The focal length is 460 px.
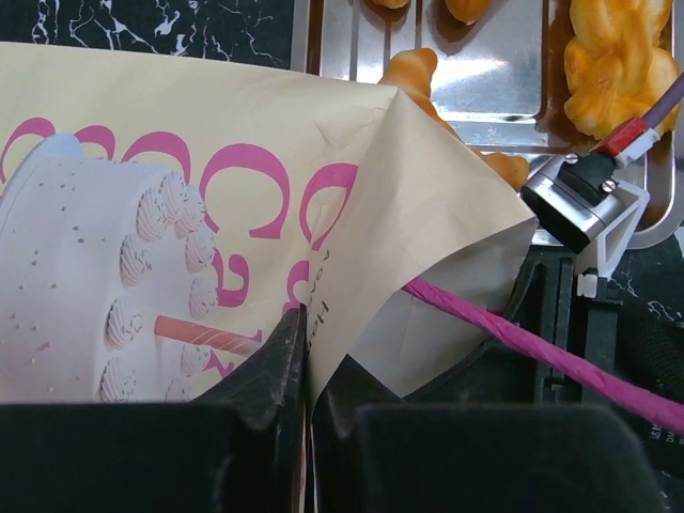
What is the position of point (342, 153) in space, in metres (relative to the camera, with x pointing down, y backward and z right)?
(-0.032, -0.142, 0.000)

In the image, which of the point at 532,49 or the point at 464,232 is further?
the point at 532,49

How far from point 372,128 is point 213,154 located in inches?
2.11

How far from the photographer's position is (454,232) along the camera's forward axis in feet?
0.341

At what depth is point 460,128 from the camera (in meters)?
0.318

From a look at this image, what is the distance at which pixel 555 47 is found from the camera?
322 millimetres

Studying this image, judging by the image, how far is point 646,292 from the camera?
12.17 inches

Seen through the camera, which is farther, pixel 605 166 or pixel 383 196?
pixel 605 166

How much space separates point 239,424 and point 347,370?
0.059 metres

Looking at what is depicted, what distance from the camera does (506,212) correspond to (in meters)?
0.112

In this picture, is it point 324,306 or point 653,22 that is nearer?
point 324,306

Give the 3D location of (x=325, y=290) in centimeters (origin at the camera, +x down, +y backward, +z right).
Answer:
(0.9, -11.9, -0.4)

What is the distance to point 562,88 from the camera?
0.319 m

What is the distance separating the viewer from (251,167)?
14.8cm

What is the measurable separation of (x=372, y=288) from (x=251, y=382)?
3.2 centimetres

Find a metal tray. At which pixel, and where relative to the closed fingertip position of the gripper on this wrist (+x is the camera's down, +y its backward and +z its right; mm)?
(499, 81), offset (-139, -172, 118)

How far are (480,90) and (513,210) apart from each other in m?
0.237

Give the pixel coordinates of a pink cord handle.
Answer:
(553, 362)

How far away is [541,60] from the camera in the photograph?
1.055 feet
